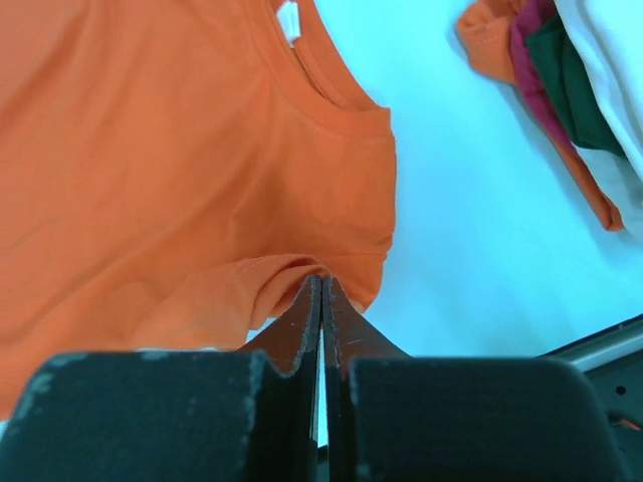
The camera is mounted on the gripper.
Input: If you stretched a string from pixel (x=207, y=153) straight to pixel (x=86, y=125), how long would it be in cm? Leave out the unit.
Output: 10.8
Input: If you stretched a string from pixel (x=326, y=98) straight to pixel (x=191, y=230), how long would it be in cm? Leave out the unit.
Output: 14.7
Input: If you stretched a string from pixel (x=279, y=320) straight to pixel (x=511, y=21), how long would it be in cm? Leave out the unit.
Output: 27.3
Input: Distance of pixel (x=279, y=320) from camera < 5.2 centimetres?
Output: no
